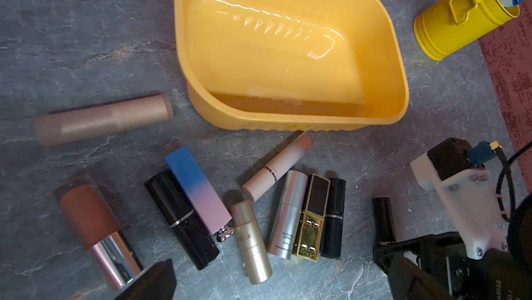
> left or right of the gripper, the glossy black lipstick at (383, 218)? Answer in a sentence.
To reach the glossy black lipstick at (383, 218), the hand has to go right.
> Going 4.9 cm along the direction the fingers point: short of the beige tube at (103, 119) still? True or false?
True
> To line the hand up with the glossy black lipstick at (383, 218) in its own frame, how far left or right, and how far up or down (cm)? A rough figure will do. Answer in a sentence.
The in-plane displacement from the gripper axis to the glossy black lipstick at (383, 218) amounts to 12 cm to the right and 11 cm down.
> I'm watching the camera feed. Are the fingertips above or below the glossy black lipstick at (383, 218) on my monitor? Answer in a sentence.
The fingertips appear below the glossy black lipstick at (383, 218) in the photo.
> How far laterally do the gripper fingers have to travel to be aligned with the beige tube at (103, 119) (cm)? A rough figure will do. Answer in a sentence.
Laterally, the beige tube at (103, 119) lies away from the gripper tips by 13 cm to the left.
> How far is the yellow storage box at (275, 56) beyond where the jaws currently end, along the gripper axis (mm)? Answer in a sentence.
The approach depth from the fingertips to the yellow storage box at (275, 56) is about 220 mm.
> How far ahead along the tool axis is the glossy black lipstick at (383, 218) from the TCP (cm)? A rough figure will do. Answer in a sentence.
For the fingertips to be even with the glossy black lipstick at (383, 218), the arm must advance 14 cm.
